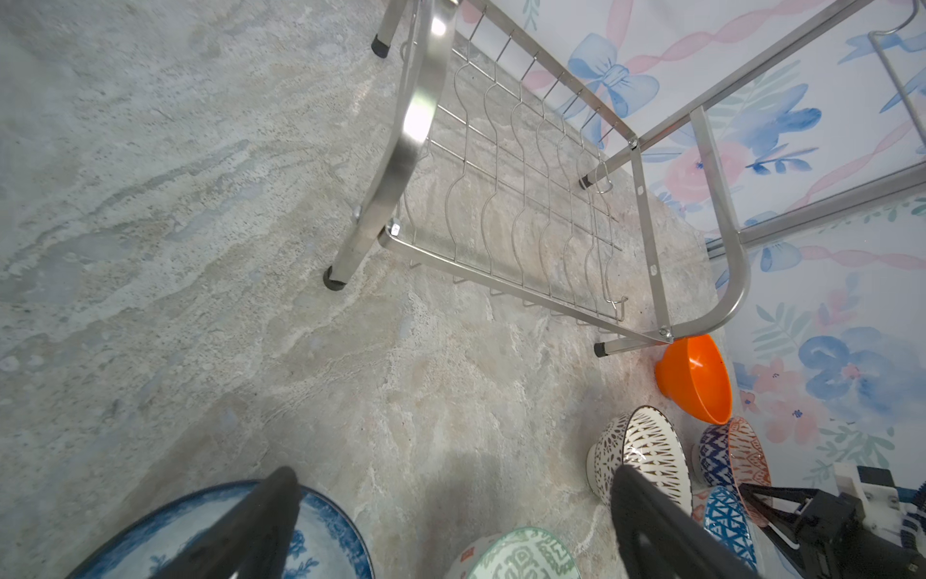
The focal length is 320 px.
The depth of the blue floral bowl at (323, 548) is 18 cm.
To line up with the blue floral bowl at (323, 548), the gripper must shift left.
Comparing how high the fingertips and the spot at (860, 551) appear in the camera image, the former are higher.
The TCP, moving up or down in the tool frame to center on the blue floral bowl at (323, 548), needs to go 12 cm down.
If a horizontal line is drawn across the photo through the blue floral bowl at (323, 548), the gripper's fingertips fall above it.
